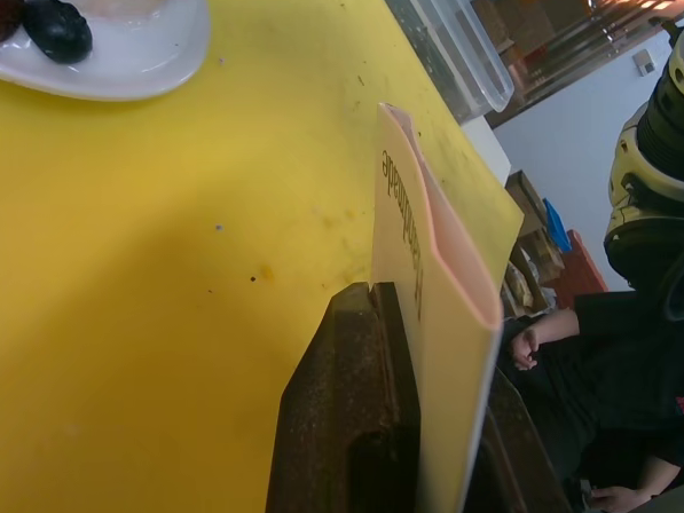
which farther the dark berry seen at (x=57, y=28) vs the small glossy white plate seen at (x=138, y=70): The small glossy white plate.
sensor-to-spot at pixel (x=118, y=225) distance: 4.4 inches.
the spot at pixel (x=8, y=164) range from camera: 4.0 inches.
